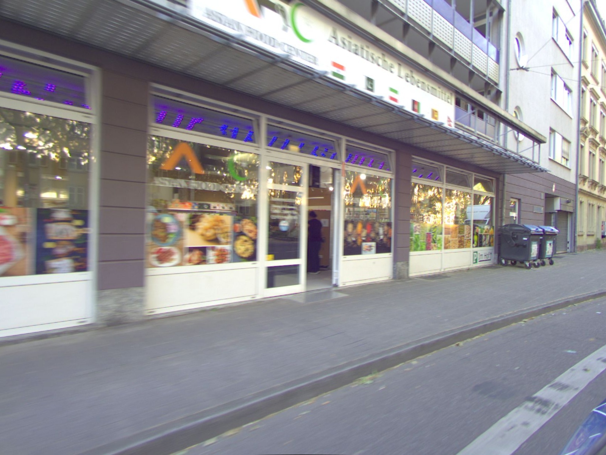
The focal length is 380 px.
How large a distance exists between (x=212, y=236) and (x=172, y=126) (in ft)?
6.03

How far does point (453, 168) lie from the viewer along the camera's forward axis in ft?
37.0

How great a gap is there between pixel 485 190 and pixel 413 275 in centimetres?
509

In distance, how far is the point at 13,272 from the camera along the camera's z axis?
3.96 m

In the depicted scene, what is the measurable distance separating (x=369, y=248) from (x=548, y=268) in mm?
7514

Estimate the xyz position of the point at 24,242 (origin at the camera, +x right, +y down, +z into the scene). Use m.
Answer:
(-2.97, 0.15, 4.01)

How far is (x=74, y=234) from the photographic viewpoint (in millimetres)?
4347

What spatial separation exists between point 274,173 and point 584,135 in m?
20.3

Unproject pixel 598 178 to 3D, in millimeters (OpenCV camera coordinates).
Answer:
(19368, -3113, 24620)

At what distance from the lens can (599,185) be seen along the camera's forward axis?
25997mm

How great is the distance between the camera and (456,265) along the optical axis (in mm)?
11199

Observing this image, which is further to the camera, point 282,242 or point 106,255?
point 282,242

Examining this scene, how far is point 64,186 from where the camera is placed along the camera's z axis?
4298mm

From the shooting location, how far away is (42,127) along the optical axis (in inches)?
305

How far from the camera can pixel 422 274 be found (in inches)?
379

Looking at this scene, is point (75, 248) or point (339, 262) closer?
point (75, 248)

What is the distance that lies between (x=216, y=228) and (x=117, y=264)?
1.48 meters

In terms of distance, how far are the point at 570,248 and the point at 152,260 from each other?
24.0 meters

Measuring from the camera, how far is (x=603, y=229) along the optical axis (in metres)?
27.9

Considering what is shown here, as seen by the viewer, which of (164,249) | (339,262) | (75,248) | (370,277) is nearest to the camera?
(75,248)

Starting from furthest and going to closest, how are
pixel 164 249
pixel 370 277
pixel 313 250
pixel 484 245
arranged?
pixel 484 245
pixel 313 250
pixel 370 277
pixel 164 249

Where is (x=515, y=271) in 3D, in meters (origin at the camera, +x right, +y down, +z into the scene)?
(6.24, 1.24, 11.04)

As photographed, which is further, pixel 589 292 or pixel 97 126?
pixel 589 292
